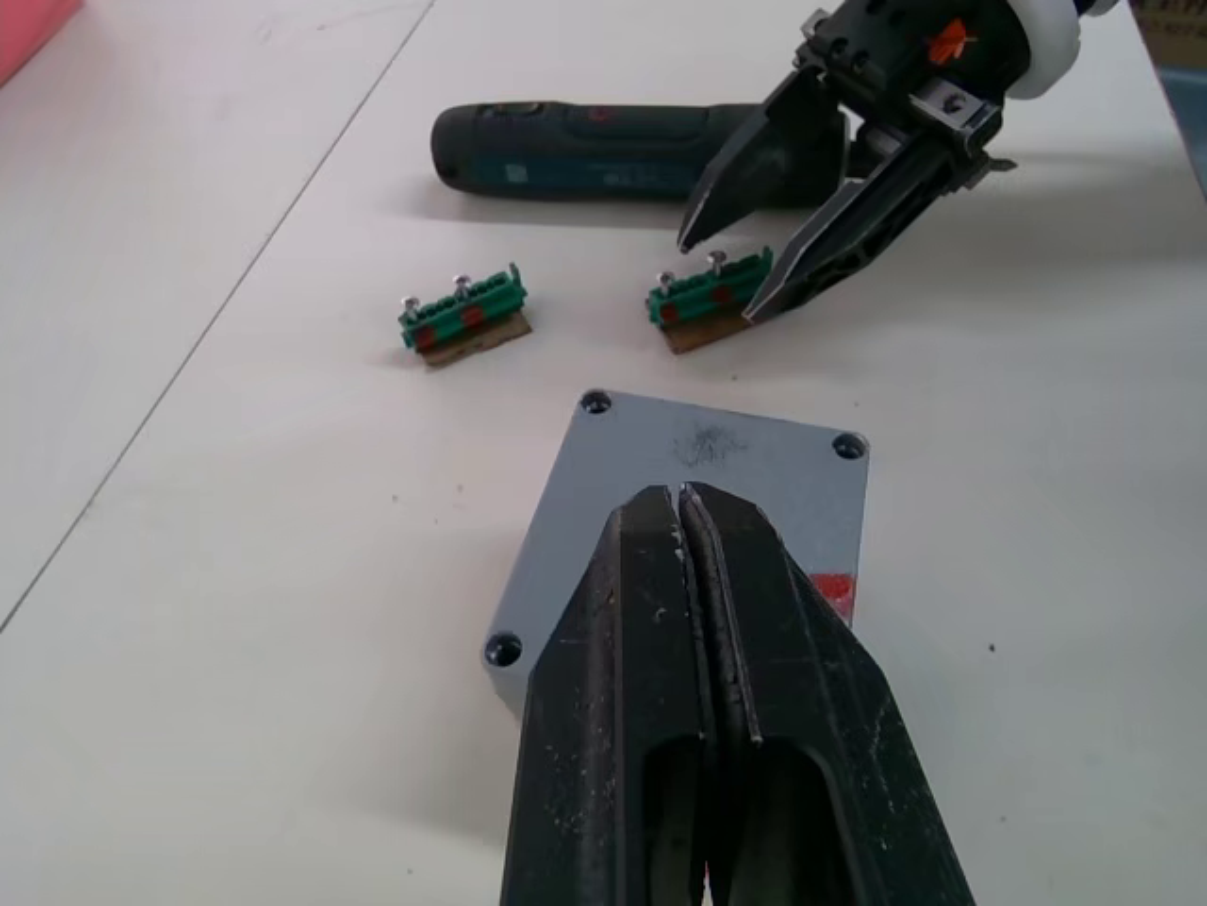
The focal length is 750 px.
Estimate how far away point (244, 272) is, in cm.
32.8
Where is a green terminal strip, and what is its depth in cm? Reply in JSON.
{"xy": [487, 301], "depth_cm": 27.6}
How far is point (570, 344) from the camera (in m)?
0.281
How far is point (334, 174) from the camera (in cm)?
36.4
